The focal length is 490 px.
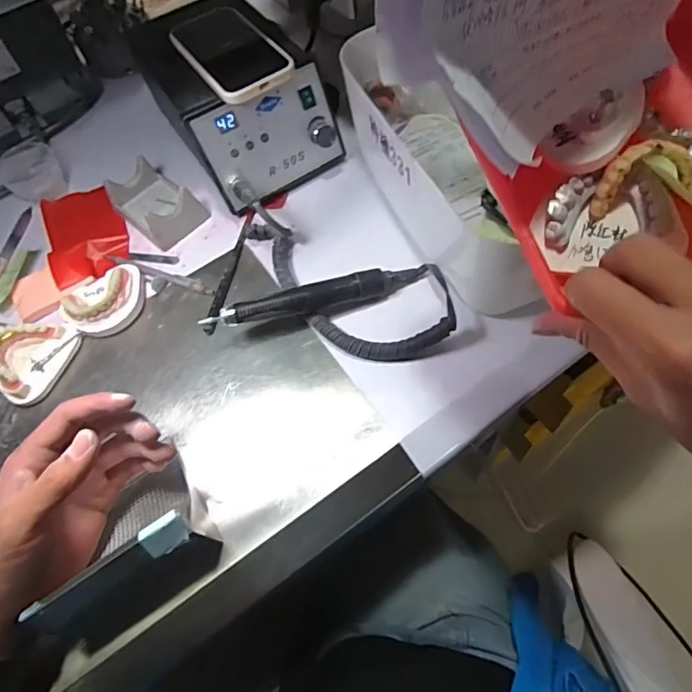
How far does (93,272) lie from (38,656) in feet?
1.099

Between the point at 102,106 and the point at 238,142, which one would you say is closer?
the point at 238,142

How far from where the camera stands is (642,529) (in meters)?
1.129

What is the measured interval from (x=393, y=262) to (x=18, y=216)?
42.5 centimetres

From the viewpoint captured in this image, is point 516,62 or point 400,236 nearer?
point 516,62

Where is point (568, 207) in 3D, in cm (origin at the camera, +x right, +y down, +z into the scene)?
(12.3, -7.7, 26.2)

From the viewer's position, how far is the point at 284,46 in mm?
465

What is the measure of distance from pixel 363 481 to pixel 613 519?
1.023m

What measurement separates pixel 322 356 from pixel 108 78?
521 mm

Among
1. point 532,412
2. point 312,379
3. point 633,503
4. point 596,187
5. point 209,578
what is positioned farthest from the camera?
point 633,503

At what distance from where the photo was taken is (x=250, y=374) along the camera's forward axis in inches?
17.61

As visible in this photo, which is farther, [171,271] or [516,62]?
[171,271]

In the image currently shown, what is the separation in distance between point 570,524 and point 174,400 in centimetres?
109.0

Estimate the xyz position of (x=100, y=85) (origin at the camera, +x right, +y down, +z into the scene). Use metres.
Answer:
(-0.326, -0.352, 0.661)

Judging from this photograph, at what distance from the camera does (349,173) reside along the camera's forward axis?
54.0 centimetres

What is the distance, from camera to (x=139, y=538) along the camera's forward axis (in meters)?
0.319

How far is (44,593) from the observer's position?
0.315 metres

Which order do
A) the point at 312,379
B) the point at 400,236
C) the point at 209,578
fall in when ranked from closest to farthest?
the point at 209,578, the point at 312,379, the point at 400,236

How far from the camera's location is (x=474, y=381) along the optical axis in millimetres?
415

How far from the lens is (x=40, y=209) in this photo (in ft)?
1.855

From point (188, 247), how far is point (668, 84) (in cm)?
43.6

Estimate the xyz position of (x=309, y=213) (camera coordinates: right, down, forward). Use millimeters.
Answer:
(-37, -145, 526)

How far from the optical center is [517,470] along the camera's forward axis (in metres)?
0.882
